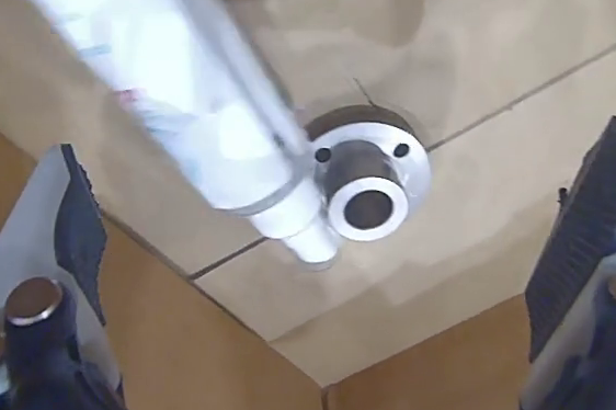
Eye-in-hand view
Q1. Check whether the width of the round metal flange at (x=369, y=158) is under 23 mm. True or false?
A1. false

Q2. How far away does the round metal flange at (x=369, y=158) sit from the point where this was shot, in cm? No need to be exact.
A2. Somewhere near 19 cm.

